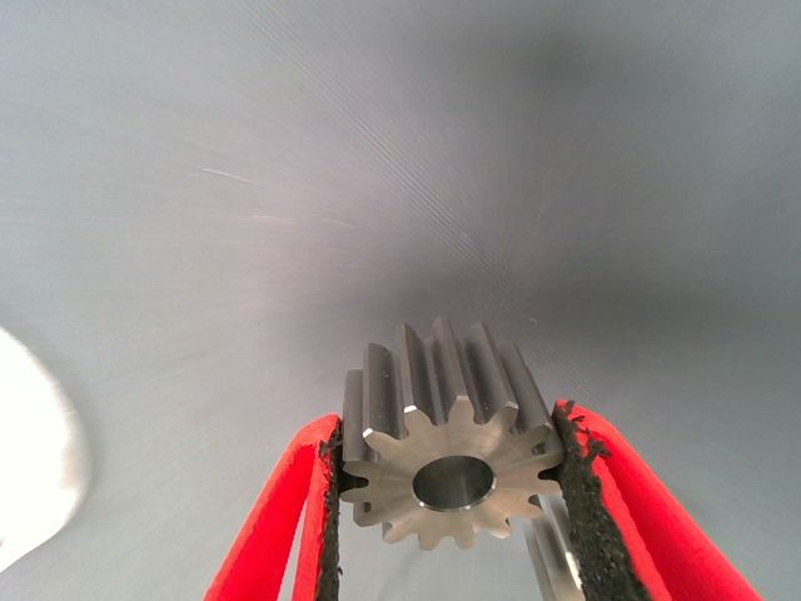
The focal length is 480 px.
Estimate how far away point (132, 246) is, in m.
0.136
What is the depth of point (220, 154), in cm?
13.0
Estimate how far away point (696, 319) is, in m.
0.165
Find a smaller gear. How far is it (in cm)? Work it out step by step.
Position in the image: (448, 467)
Edges: (344, 432), (555, 435)
Apparent size = √((555 − 344)² + (435 − 432)²) = 211 px
Physical size ≈ 3.7 cm
Depth = focal length × physical size ÷ apparent size = 480 × 3.7 ÷ 211 = 8.4 cm
